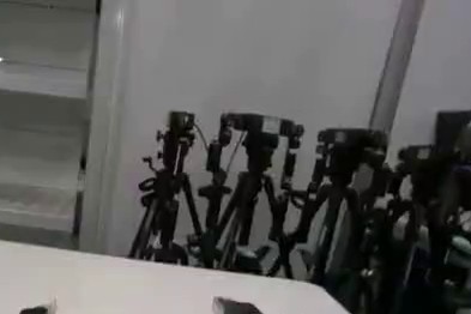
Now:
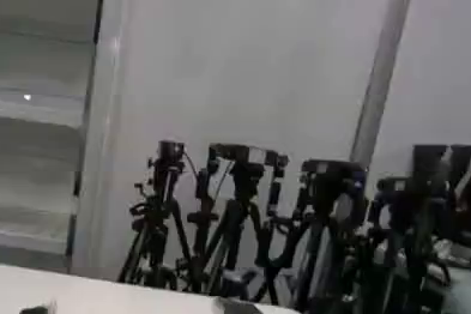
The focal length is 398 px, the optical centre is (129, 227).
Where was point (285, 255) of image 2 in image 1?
[301, 229]
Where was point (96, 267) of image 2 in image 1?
[105, 245]
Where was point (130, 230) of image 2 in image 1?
[138, 206]
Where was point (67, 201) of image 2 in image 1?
[74, 178]
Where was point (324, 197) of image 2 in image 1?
[341, 167]
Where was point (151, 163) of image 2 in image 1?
[160, 136]
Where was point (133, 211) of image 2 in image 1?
[142, 186]
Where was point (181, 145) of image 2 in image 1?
[191, 115]
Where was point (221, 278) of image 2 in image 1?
[234, 253]
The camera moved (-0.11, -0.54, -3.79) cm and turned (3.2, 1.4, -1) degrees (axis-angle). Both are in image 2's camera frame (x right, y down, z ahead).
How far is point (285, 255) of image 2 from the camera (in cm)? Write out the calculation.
Same point in image 1: (301, 229)
Lens distortion: small
With the camera's turn undone = (301, 229) rotated by (-3.2, -1.4, 1) degrees = (290, 254)
Shift in x = 290 - 285 = 5 px, too small to triangulate
Depth ≈ 141.9 cm
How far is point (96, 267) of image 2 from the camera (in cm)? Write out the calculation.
Same point in image 1: (105, 245)
Lens distortion: small
With the camera's turn undone = (105, 245) rotated by (-3.2, -1.4, 1) degrees = (95, 267)
Shift in x = 95 - 96 = -1 px, too small to triangulate
Depth ≈ 167.3 cm
